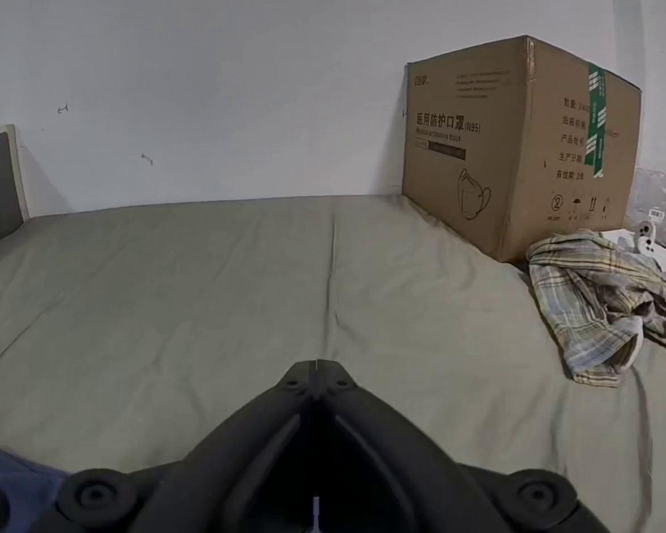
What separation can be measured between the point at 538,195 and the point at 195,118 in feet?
3.338

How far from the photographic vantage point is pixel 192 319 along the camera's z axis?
1.454ft

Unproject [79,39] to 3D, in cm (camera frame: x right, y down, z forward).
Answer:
(-86.6, -74.9, 66.4)

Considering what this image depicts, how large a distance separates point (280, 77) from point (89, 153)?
2.394 ft

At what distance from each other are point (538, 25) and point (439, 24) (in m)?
0.553

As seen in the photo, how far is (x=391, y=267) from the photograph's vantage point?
0.622 meters

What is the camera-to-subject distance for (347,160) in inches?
43.20

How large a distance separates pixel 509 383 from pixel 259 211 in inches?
31.18

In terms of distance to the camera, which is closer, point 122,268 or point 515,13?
point 122,268

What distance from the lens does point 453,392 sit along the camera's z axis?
1.123ft

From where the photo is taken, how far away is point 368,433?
73 millimetres

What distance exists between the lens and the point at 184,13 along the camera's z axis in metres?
0.736

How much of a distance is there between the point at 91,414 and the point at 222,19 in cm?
109.0

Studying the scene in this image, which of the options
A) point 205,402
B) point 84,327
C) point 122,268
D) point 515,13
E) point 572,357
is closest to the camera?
point 205,402

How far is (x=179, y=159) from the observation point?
3.151ft

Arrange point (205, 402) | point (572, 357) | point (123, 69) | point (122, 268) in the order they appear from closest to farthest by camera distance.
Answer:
point (205, 402) < point (572, 357) < point (122, 268) < point (123, 69)

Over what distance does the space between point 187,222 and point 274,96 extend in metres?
0.501

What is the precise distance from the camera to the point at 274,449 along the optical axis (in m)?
0.070

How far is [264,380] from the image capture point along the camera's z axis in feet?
1.158

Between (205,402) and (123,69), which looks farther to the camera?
(123,69)

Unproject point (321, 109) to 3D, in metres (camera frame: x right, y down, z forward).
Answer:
(-0.036, -0.527, 0.995)

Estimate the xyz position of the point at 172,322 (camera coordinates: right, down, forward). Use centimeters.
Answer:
(-23.6, 8.7, 43.4)

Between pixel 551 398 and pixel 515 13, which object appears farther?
pixel 515 13
